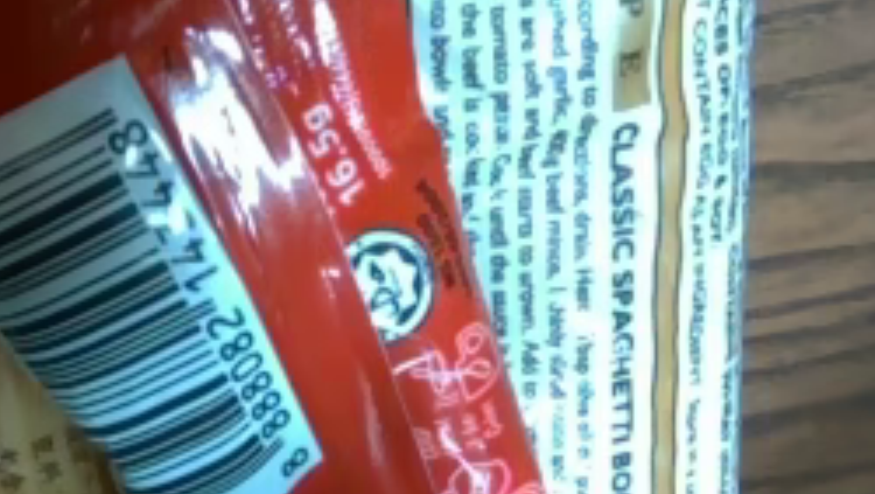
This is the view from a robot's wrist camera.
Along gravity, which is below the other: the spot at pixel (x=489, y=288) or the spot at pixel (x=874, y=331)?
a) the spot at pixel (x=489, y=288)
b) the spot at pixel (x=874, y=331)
b)
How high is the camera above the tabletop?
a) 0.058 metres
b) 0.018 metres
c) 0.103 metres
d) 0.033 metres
c)
